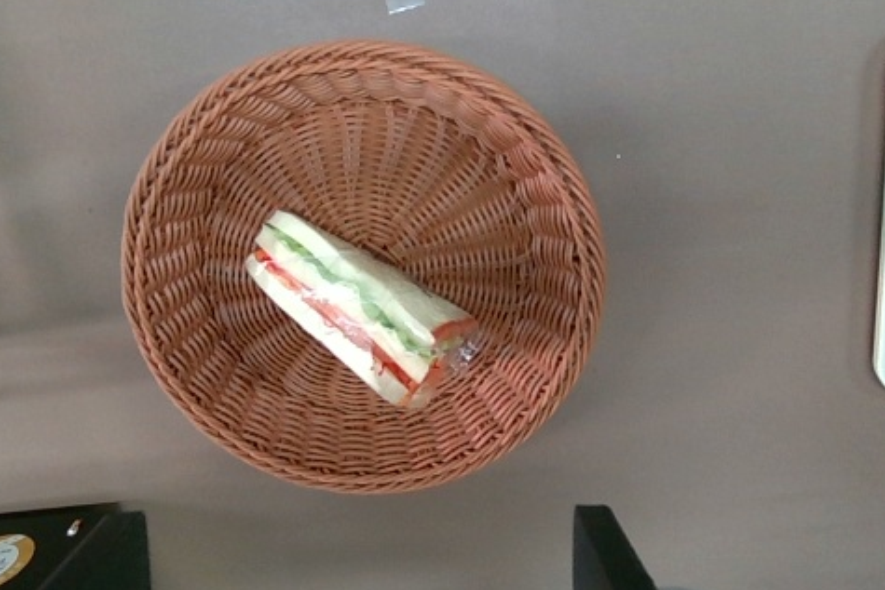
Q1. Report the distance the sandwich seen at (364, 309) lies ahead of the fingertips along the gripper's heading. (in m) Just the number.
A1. 0.239

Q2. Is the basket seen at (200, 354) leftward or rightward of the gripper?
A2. left

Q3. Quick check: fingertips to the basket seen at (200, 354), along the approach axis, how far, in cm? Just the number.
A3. 31.3

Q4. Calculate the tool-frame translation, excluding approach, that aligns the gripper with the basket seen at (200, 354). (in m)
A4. 0.126 left, 0.067 down

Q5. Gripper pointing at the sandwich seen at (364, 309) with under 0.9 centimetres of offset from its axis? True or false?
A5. False

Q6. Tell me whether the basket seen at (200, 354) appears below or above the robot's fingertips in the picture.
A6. Above

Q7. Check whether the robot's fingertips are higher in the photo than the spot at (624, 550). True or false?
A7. True

